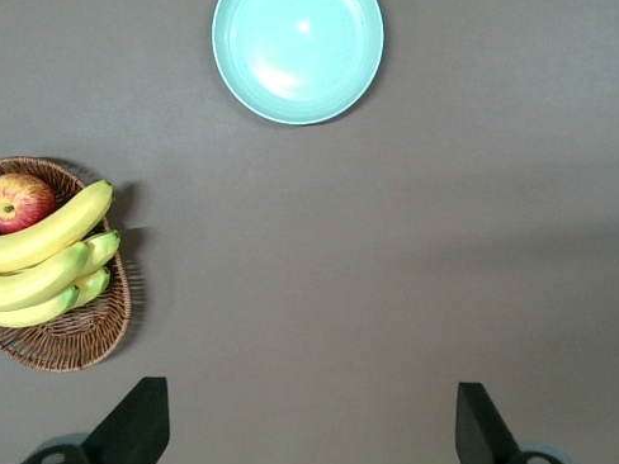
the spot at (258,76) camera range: 0.59 metres
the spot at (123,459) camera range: 0.13 metres
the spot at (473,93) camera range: 0.58 metres
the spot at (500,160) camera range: 0.59 metres
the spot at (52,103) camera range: 0.63 metres
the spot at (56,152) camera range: 0.64 metres
